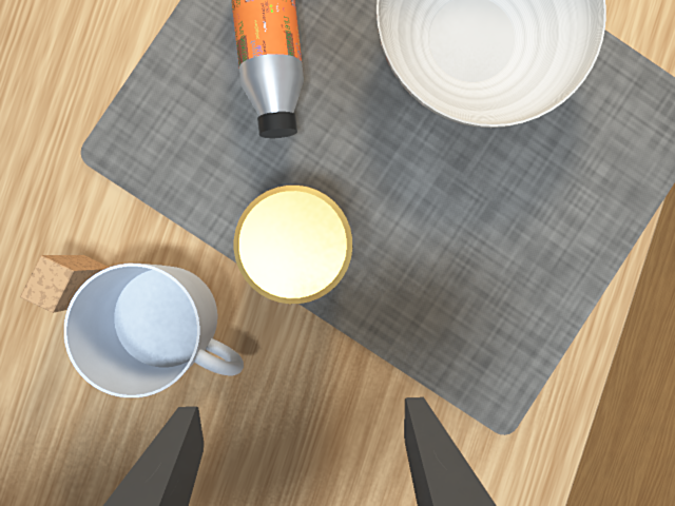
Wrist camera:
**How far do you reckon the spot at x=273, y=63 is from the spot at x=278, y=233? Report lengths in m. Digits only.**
0.142

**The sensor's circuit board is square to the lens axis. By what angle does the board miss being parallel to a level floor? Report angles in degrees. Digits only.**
2

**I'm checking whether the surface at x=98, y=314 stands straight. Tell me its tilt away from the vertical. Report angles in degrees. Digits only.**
3

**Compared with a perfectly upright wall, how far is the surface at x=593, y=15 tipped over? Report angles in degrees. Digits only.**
20

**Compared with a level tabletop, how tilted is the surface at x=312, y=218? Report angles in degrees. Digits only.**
0

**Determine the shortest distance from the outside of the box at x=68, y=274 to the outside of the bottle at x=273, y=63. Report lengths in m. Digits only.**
0.161

